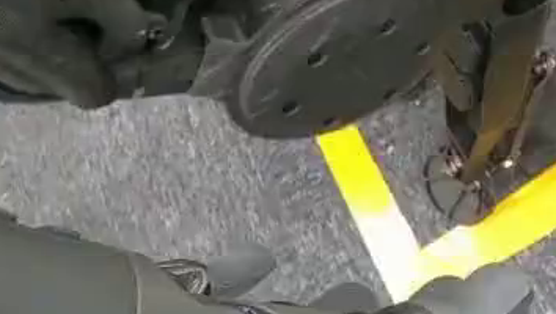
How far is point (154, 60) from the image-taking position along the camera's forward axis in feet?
0.95

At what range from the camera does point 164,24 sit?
28.6 cm

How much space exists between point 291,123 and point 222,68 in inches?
2.14

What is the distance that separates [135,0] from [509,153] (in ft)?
1.77

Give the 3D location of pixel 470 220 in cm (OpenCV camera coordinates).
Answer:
(22.6, 7.4, 78.7)

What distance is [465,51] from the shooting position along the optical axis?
50.4 cm

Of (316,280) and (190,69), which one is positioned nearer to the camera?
(190,69)

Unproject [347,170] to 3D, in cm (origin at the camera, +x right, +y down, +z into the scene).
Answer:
(9.5, 1.7, 90.6)

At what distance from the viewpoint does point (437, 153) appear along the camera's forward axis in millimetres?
825

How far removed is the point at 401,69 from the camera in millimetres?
320

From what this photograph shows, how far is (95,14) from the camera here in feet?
0.86

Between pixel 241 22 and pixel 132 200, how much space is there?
892 mm

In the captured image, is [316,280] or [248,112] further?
[316,280]

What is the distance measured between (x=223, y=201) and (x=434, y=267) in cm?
34.6

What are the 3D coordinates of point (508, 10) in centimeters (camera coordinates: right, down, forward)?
(15.2, -9.7, 43.1)

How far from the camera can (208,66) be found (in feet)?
0.93

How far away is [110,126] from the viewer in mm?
1196

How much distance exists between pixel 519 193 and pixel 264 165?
37.4 cm

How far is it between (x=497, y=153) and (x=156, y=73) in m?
0.51

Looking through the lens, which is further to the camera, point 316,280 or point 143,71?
point 316,280

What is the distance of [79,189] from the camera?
121.2 centimetres
